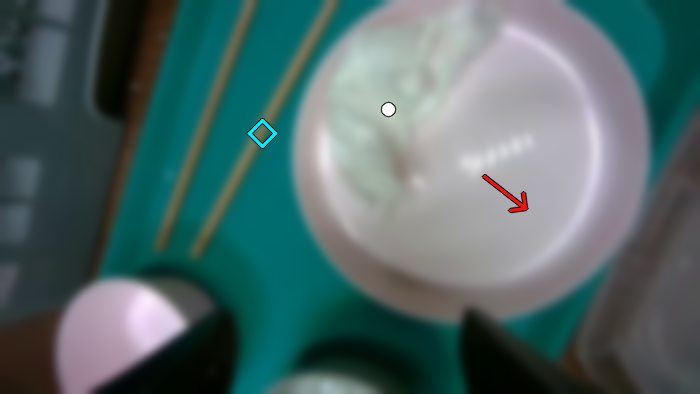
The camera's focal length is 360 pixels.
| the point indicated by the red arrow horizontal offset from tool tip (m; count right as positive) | +0.100 |
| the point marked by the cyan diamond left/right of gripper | left |
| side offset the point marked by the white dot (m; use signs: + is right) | +0.024 |
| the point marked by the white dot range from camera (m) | 0.215 |
